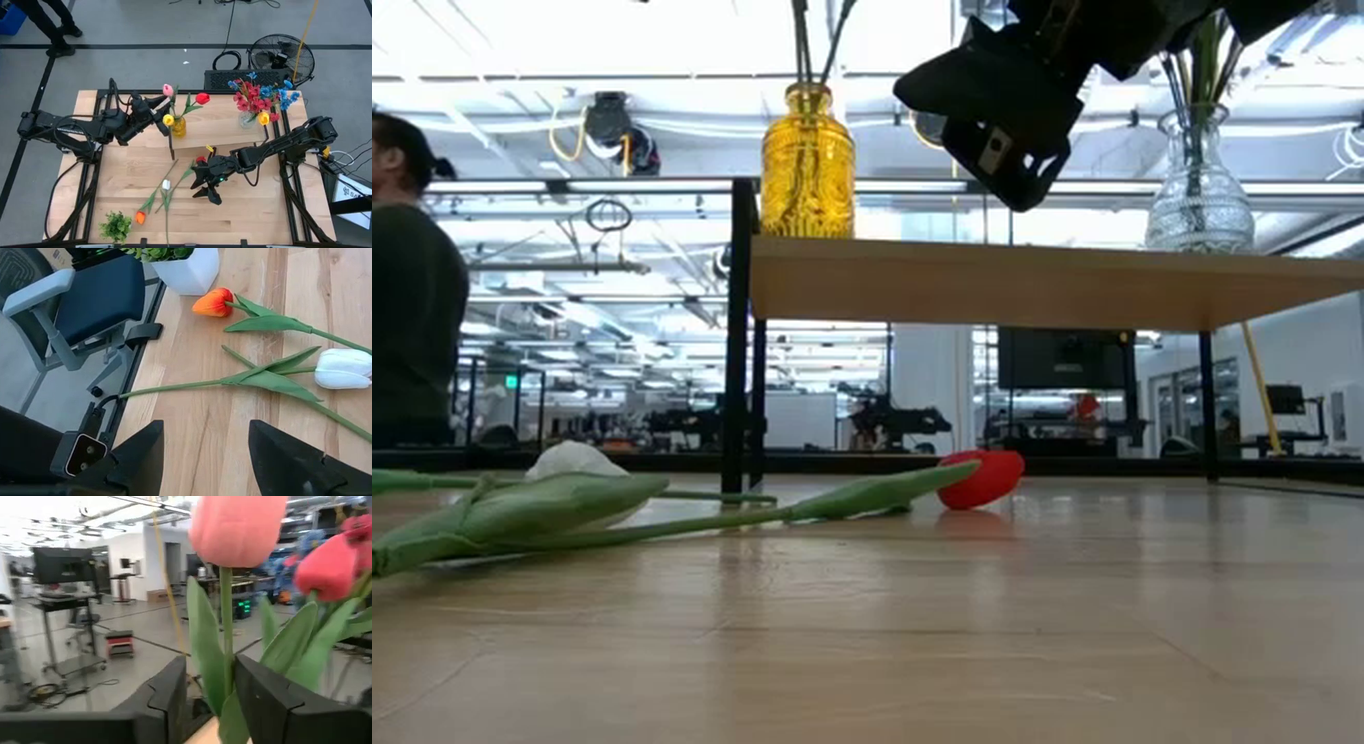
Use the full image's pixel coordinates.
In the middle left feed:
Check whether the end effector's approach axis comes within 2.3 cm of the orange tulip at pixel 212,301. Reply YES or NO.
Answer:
NO.
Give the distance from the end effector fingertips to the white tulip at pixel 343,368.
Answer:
173 mm.
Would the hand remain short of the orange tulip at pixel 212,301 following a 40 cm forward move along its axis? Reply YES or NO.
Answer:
NO.
